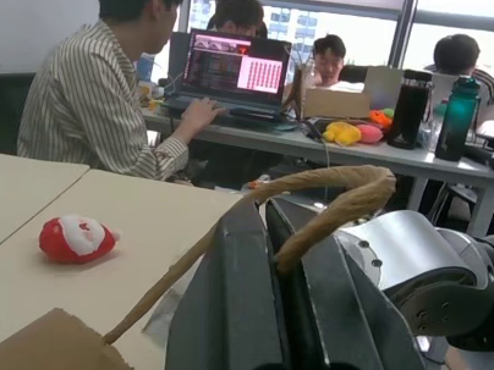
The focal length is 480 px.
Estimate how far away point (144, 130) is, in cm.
101.1
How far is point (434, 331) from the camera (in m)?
0.261
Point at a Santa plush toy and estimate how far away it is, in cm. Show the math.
Pixel: (70, 238)
Endpoints: (39, 239), (117, 239)
Span in the image = 117 − 39 = 78 px
Physical span ≈ 8.6 cm
Depth = focal length × physical span ÷ span in the image = 480 × 8.6 ÷ 78 = 52.9 cm
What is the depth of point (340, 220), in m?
0.074
